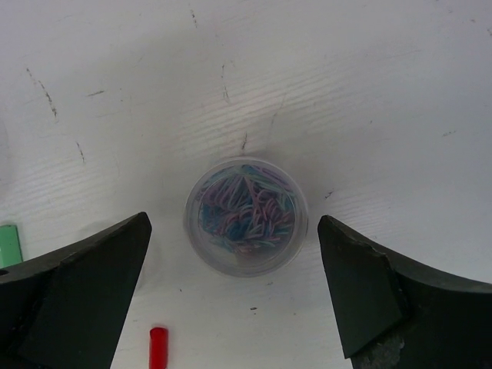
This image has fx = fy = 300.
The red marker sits 20.9 cm from the camera.
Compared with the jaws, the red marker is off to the left.
